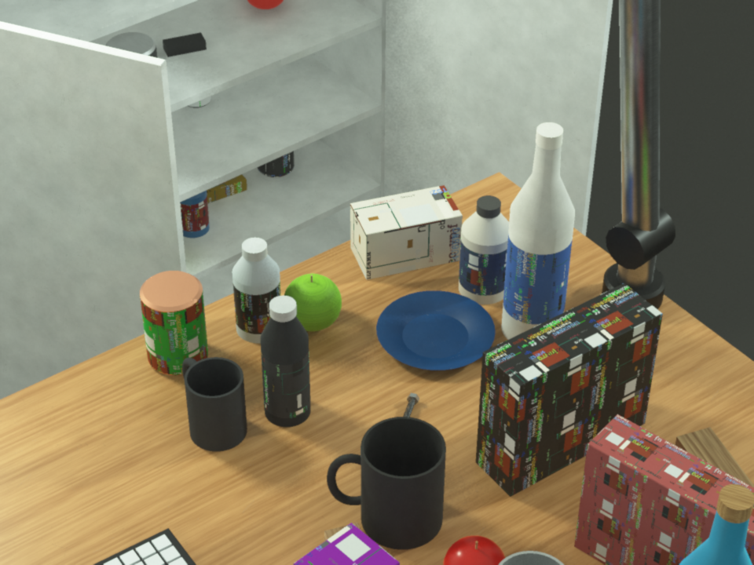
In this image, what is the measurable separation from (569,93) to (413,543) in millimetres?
1093

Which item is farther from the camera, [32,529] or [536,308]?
[536,308]

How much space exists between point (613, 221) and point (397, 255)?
4.246ft

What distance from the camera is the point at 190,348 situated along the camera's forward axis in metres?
1.879

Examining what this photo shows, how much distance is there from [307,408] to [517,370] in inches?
11.59

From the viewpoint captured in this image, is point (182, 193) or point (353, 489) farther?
point (182, 193)

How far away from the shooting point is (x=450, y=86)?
9.015 feet

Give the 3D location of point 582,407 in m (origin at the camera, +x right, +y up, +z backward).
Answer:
(0.227, -0.138, -1.742)

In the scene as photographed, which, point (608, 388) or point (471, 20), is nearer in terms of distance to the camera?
point (608, 388)

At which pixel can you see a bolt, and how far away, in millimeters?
(411, 403), 1855 millimeters

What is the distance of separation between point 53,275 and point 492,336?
0.713 meters

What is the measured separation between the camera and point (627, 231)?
1915 millimetres

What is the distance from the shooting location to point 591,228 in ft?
10.562

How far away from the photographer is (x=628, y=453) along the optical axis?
158.9cm

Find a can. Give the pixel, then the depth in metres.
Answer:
[173,320], 1.842 metres

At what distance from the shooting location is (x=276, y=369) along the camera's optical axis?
70.06 inches

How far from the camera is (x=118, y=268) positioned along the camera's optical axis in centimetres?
223.1

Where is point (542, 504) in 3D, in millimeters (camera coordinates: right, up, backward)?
(184, -246, -1749)

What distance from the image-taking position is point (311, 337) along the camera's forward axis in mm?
1957
